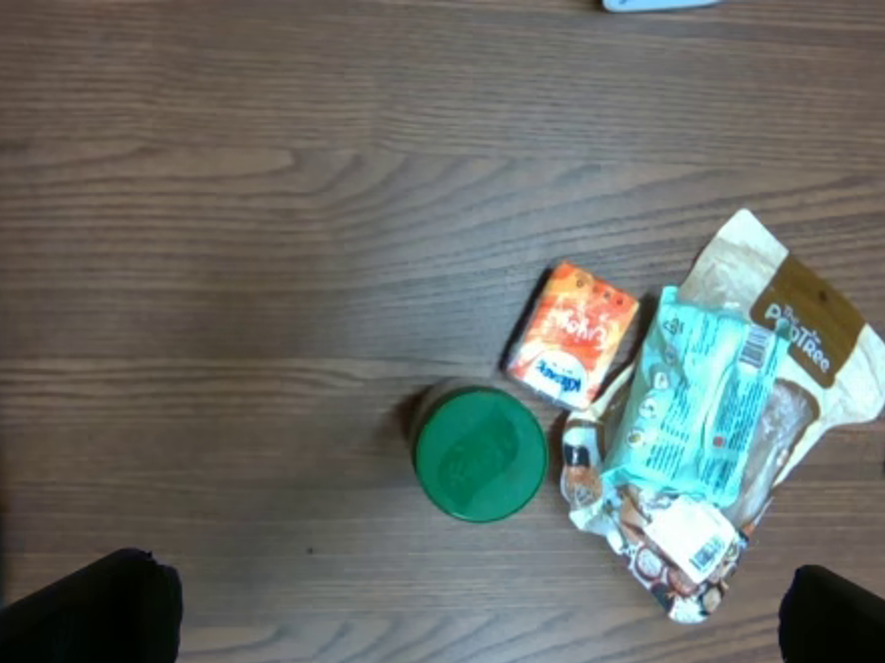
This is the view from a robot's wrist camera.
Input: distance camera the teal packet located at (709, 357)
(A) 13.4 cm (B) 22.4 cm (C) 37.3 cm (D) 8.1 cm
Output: C
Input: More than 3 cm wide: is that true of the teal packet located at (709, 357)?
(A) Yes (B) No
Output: A
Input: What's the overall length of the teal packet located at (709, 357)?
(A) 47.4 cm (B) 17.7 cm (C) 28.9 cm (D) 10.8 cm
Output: D
